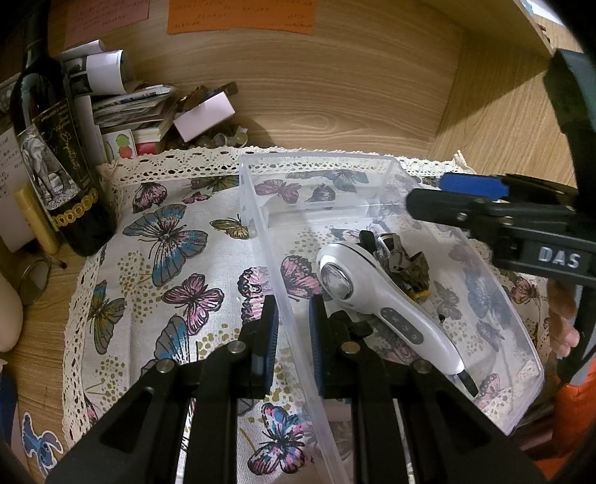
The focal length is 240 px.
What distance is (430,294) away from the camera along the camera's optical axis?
195 mm

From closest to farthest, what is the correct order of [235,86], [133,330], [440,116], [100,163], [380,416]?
[380,416] < [133,330] < [100,163] < [235,86] < [440,116]

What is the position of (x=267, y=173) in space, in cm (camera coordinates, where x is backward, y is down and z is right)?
(-19.8, -6.0, -2.7)

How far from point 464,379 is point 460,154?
40.1 cm

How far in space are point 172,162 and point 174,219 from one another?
0.071m

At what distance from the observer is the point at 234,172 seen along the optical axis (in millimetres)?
268

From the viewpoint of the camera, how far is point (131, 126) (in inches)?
7.04

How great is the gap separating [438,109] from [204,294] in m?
0.533

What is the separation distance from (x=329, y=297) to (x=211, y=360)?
13.1cm

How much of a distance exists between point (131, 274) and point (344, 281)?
0.183 metres

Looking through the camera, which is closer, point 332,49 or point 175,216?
point 175,216

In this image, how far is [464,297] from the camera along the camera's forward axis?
205 millimetres

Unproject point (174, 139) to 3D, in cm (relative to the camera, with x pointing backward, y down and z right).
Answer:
(-24.3, -12.7, -15.2)

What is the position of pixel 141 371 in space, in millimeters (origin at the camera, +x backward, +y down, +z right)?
(-120, 92, -110)

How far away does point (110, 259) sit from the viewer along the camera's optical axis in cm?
17.6

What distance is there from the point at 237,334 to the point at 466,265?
271 millimetres

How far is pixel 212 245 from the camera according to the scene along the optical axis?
207mm

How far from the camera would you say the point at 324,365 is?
0.235ft

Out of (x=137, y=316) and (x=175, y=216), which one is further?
(x=175, y=216)

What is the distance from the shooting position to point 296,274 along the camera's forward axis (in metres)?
0.201

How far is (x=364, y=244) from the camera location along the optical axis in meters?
0.227

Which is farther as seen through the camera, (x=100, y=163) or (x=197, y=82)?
(x=197, y=82)

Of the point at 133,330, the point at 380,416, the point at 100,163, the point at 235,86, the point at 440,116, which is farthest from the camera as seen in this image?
the point at 440,116
